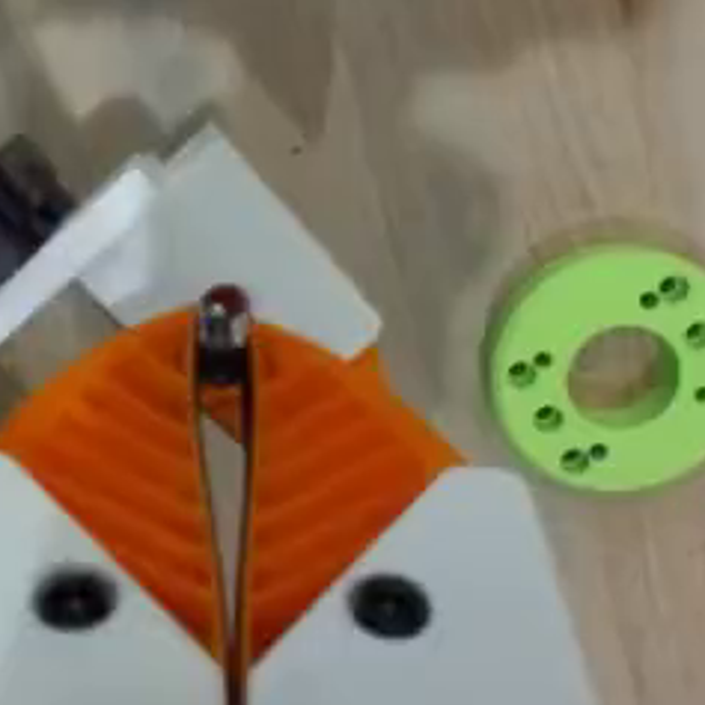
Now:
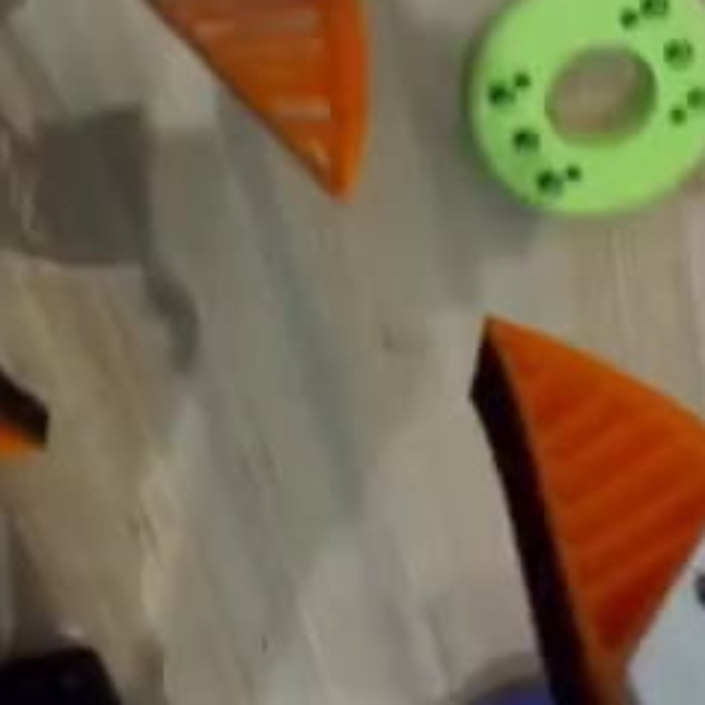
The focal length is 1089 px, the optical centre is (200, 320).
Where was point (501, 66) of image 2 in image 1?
[520, 345]
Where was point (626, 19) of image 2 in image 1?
[645, 300]
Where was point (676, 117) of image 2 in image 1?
[701, 396]
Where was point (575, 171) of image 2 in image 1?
[600, 448]
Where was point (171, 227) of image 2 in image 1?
hidden
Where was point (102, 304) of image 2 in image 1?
hidden
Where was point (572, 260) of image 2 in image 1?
[598, 530]
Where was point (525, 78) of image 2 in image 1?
[545, 357]
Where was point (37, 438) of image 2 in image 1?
out of view
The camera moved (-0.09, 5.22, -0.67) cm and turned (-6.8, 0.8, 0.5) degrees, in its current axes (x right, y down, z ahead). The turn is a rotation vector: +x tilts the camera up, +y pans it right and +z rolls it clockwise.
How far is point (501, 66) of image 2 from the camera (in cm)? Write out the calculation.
In image 1: (520, 345)
Lens distortion: small
With the camera's turn undone = (520, 345) rotated by (6.8, -0.8, -0.5) degrees = (505, 213)
Disparity in y = 213 − 66 = 147 px
Pixels from centre = 213 − 320 = -107 px
Depth = (focal length × move down − pixels from centre × move ahead) / disparity = (1089 × 5.22 − (-107) × (-0.67)) / 147 = (5684.58 − 71.69) / 147 = 5612.89 / 147 = 38.2 cm
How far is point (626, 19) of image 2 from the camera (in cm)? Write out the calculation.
In image 1: (645, 300)
Lens distortion: small
With the camera's turn undone = (645, 300) rotated by (6.8, -0.8, -0.5) degrees = (631, 166)
Disparity in y = 166 − 19 = 147 px
Pixels from centre = 166 − 320 = -154 px
Depth = (focal length × move down − pixels from centre × move ahead) / disparity = (1089 × 5.22 − (-154) × (-0.67)) / 147 = (5684.58 − 103.18) / 147 = 5581.4 / 147 = 38.0 cm
